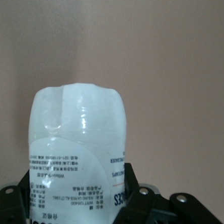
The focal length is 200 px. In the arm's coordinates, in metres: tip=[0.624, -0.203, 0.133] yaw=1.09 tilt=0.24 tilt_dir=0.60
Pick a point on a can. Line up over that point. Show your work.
Can: at (78, 147)
Going straight down, the gripper lands at: (68, 128)
Error right in the picture: about -0.007 m, ignoring height (the point only appears right of the landing spot because of the viewpoint)
Error up in the picture: about 0.046 m, ignoring height (the point only appears below the landing spot because of the viewpoint)
Picture right, in the arm's axes = (cos(yaw), sin(yaw)) = (cos(1.09), sin(1.09)) = (0.462, 0.887)
Picture up, in the arm's axes = (-sin(yaw), cos(yaw)) = (-0.887, 0.462)
Move = error right * picture right + error up * picture up = -0.007 * (0.462, 0.887) + 0.046 * (-0.887, 0.462) = (-0.044, 0.015) m
Target = tip + move = (0.624, -0.203) + (-0.044, 0.015) = (0.580, -0.188) m
Distance to move = sqrt((-0.044)^2 + 0.015^2) = 0.046 m
Lined up already (within 0.02 m)? 0.046 >= 0.02, so no
